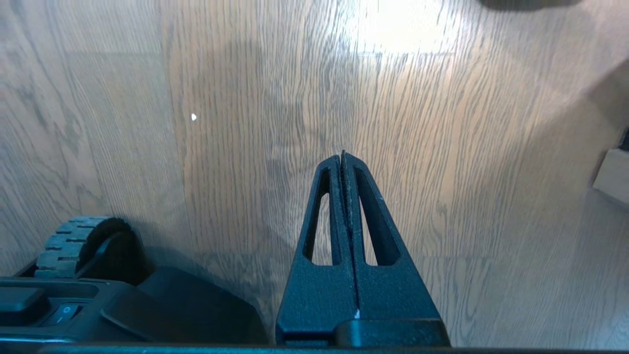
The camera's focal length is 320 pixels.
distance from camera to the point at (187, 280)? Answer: 47.9 cm
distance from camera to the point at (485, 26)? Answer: 39.9 cm
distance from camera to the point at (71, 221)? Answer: 43.7 cm
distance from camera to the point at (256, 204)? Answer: 50.0 cm
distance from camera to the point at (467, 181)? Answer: 46.8 cm
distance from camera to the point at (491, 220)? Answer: 49.1 cm
